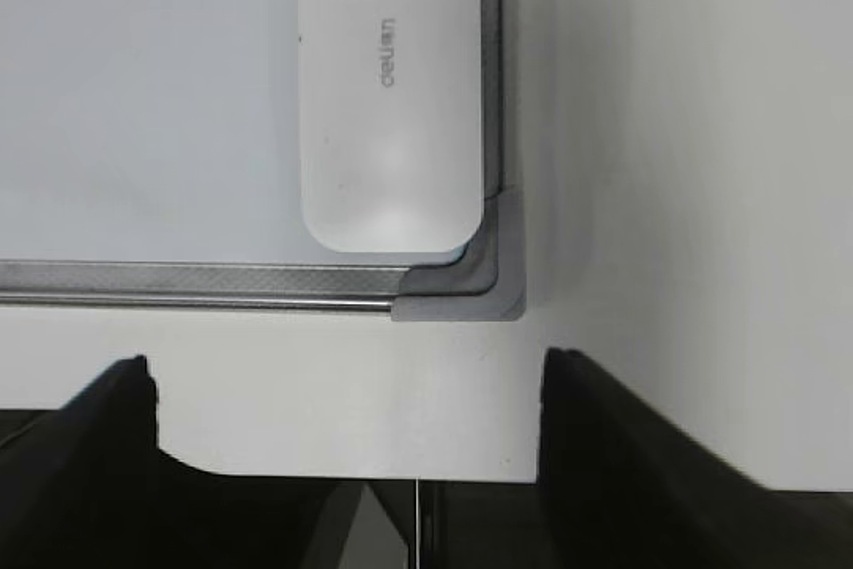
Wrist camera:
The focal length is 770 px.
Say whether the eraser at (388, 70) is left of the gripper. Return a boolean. false
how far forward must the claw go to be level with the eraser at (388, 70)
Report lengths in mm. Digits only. 185
